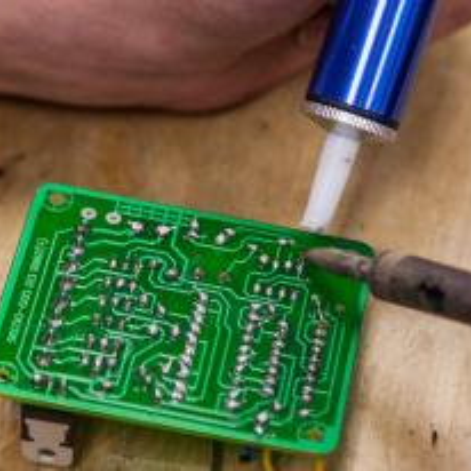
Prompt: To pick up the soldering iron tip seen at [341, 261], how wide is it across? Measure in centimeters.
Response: 0.5 cm

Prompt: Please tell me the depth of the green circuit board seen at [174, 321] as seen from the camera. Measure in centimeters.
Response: 37.6 cm

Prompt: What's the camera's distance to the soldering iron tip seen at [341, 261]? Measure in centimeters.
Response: 36.9 cm

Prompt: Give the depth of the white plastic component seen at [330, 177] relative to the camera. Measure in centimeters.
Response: 39.0 cm

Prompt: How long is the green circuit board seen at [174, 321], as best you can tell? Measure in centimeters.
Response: 7.2 cm

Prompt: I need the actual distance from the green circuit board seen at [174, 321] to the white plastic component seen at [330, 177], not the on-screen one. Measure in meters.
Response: 0.046 m

